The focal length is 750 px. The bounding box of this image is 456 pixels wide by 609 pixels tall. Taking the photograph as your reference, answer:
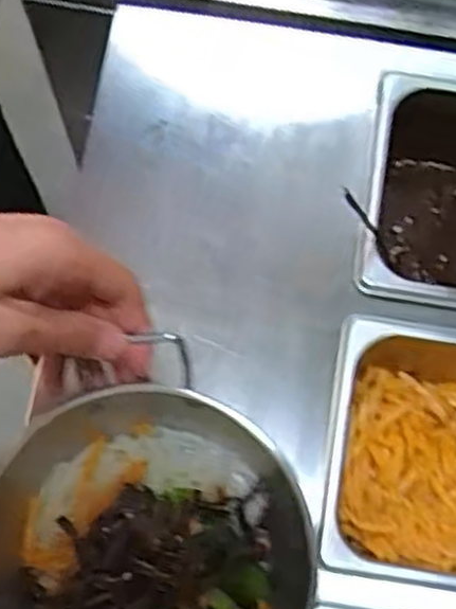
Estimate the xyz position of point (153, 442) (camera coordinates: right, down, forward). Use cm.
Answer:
(-4.5, 8.4, 44.7)

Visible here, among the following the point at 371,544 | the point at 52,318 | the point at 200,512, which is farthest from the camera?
the point at 371,544

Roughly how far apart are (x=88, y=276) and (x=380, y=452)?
0.843 feet

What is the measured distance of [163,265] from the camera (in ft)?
1.731

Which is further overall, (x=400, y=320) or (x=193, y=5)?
(x=193, y=5)

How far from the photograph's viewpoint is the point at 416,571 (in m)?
0.457

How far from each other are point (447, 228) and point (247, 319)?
0.199 metres

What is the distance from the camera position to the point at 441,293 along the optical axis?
20.37 inches

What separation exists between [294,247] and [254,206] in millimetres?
43

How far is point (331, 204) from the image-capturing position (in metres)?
0.531

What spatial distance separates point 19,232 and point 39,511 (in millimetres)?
174

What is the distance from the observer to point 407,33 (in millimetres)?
610

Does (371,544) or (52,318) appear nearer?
(52,318)

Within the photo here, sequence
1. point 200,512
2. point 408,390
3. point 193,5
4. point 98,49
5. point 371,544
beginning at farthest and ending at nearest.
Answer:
1. point 98,49
2. point 193,5
3. point 408,390
4. point 371,544
5. point 200,512

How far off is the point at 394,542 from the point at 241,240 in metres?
0.231

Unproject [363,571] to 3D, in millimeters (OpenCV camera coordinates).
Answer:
(87, 170, 458)

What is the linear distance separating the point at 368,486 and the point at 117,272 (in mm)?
236

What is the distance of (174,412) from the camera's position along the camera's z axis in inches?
16.96

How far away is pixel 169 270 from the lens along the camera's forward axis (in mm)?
526

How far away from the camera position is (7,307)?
34.2cm

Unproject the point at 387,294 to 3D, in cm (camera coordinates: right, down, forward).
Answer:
(11.0, -0.5, 52.3)

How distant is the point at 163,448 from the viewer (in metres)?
0.447

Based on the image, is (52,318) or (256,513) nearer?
(52,318)
